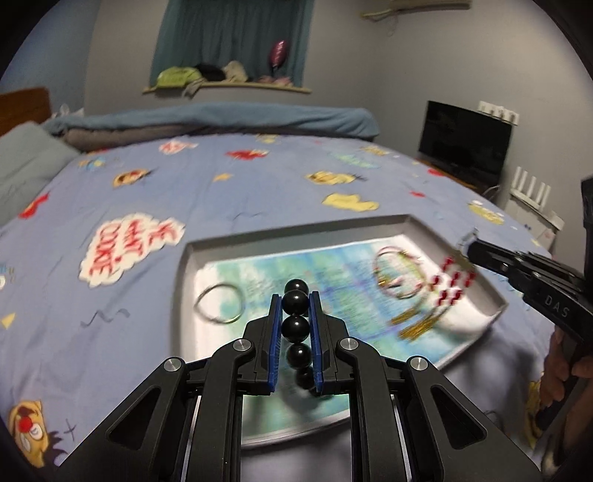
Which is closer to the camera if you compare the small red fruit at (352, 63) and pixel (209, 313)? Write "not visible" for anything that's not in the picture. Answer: not visible
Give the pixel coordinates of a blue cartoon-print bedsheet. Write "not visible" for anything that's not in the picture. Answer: (230, 200)
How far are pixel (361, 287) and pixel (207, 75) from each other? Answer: My estimate is 2.281 m.
